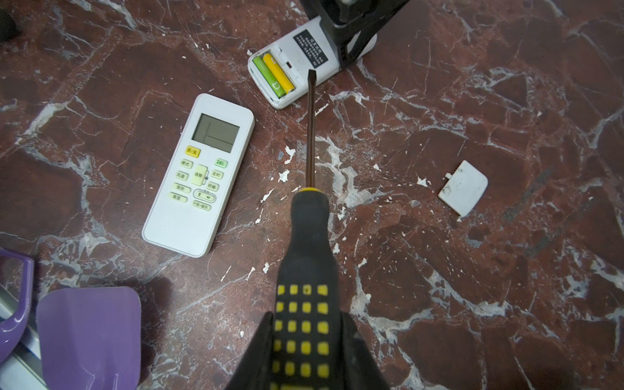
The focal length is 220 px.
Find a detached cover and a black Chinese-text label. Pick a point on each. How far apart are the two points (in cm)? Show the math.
Detached cover: at (463, 187), depth ≈ 22.4 cm
Black Chinese-text label: at (310, 45), depth ≈ 21.5 cm
Gap in the image plane ≈ 20.2 cm
Depth gap = 22.4 − 21.5 = 0.9 cm
Straight-line distance = √(gap in the image plane² + depth gap²) = √(20.2² + 0.9²) = 20.2 cm
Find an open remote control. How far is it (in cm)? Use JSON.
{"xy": [290, 64], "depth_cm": 21.2}
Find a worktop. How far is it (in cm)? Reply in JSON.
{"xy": [439, 287], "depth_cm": 21.4}
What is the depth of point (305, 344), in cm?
6.5
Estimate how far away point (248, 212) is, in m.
0.207
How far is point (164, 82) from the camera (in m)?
0.216
